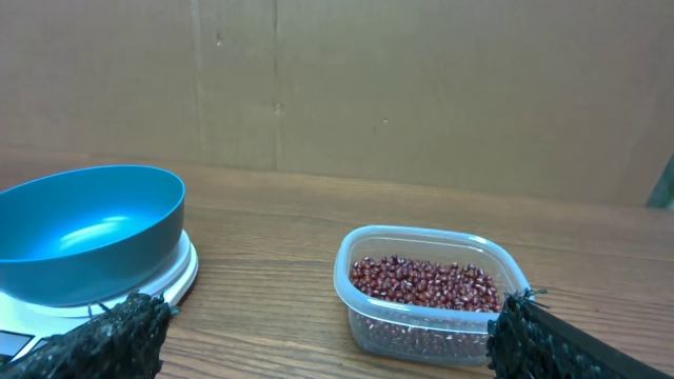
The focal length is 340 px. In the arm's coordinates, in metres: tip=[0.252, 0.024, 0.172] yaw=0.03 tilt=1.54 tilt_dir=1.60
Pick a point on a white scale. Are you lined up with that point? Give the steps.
White scale: at (32, 321)
Spot straight below the gripper: below the image
Offset right in the image: about -0.242 m
Offset up in the image: about 0.131 m
Image right, in the arm's axes = (cos(yaw), sin(yaw)) = (cos(0.03), sin(0.03)) = (1.000, 0.030)
Image up, in the arm's axes = (-sin(yaw), cos(yaw)) = (-0.030, 1.000)
Move = offset right * image right + offset up * image up = -0.242 * (1.000, 0.030) + 0.131 * (-0.030, 1.000) = (-0.246, 0.124) m
Target = tip + move = (0.252, 0.024) + (-0.246, 0.124) = (0.006, 0.148) m
Distance to move = sqrt((-0.246)^2 + 0.124^2) = 0.275 m
Lined up (within 0.02 m)? 0.275 >= 0.02, so no
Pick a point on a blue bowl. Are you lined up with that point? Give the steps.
Blue bowl: at (92, 219)
Spot straight below the gripper: below the image
Offset right in the image: about -0.259 m
Offset up in the image: about 0.246 m
Image right, in the arm's axes = (cos(yaw), sin(yaw)) = (cos(0.03), sin(0.03)) = (1.000, 0.030)
Image up, in the arm's axes = (-sin(yaw), cos(yaw)) = (-0.030, 1.000)
Move = offset right * image right + offset up * image up = -0.259 * (1.000, 0.030) + 0.246 * (-0.030, 1.000) = (-0.266, 0.238) m
Target = tip + move = (0.252, 0.024) + (-0.266, 0.238) = (-0.014, 0.262) m
Distance to move = sqrt((-0.266)^2 + 0.238^2) = 0.357 m
Lined up (within 0.02 m)? 0.357 >= 0.02, so no
